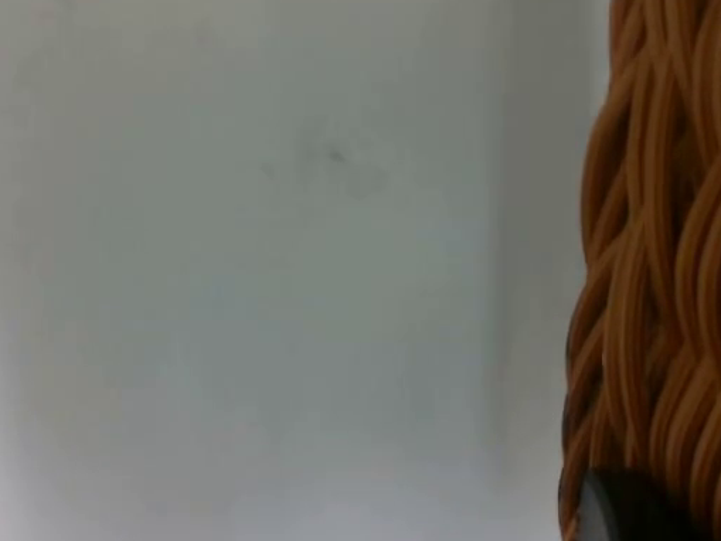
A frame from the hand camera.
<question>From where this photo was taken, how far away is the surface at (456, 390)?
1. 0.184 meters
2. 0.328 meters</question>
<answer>2</answer>
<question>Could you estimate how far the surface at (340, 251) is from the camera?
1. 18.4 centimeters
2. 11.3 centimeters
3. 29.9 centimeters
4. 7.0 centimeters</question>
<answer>3</answer>
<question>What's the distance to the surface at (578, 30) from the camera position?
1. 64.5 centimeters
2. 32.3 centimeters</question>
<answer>2</answer>
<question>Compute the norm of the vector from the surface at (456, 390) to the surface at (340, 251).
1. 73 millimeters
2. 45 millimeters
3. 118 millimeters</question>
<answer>1</answer>
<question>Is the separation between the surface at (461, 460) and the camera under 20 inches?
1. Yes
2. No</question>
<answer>1</answer>
